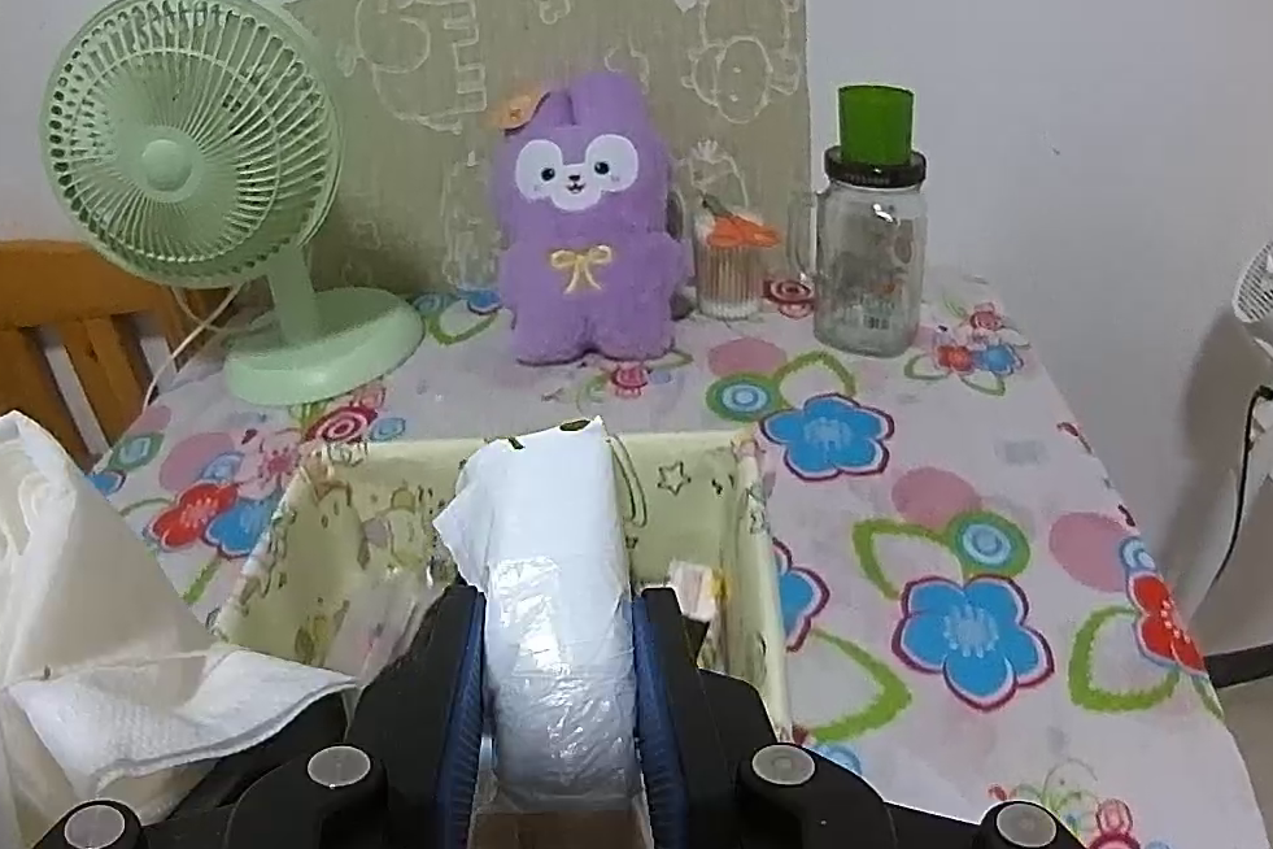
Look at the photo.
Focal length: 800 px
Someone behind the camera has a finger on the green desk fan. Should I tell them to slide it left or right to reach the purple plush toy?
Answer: right
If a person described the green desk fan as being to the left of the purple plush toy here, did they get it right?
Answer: yes
